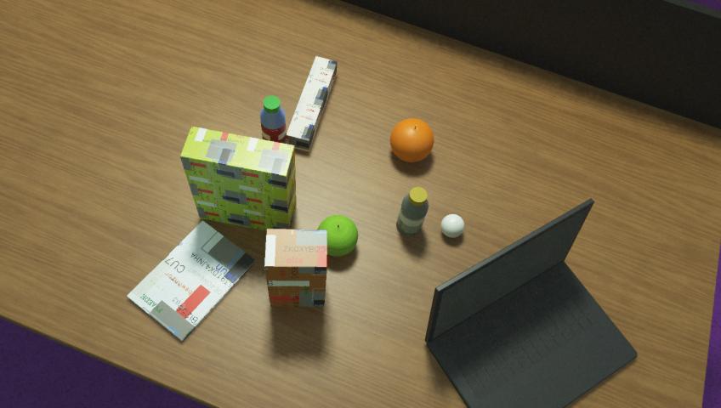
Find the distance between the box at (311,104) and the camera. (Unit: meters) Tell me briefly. Close to 1.26 m.
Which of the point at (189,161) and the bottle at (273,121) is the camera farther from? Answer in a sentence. The bottle at (273,121) is deeper.
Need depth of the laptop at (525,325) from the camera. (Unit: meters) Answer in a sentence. I'd estimate 1.10 m.
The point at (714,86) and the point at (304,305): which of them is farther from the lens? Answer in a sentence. I'd go with the point at (714,86).
